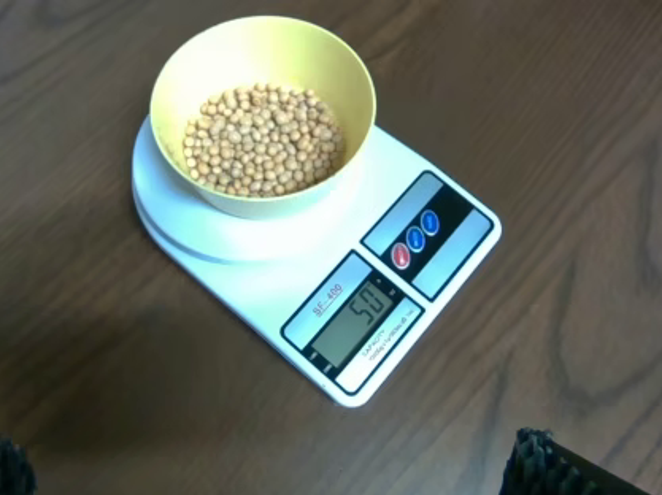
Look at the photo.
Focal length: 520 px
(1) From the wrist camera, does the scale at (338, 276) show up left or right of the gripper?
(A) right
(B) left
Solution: A
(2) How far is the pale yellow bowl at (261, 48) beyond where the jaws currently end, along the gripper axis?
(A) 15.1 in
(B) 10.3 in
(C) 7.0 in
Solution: B
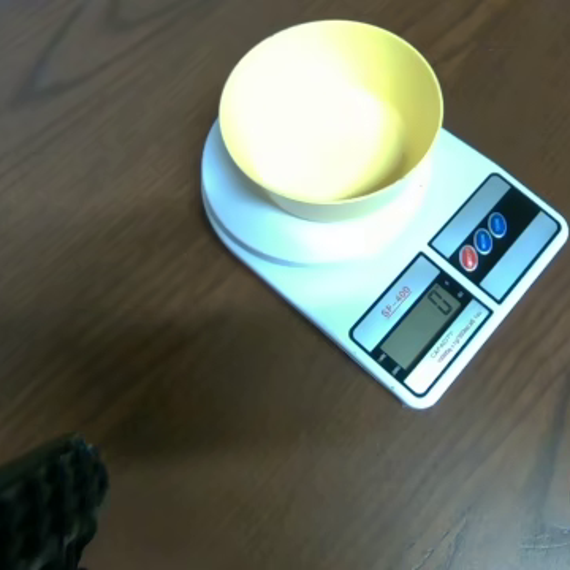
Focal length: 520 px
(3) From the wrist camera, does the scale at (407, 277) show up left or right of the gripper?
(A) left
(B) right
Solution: B
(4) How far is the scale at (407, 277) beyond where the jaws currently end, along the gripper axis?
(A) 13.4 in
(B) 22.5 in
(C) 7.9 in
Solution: C
